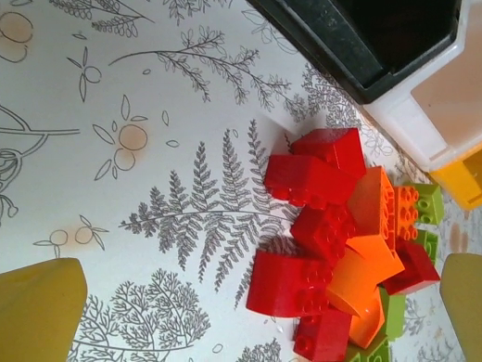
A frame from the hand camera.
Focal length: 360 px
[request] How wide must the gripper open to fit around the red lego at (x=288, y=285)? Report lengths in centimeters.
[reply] 3.2 centimeters
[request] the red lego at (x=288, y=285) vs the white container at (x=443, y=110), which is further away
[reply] the white container
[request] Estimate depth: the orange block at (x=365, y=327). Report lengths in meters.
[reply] 0.262 meters
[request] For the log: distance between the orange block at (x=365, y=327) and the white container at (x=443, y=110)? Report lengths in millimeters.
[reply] 194 millimeters
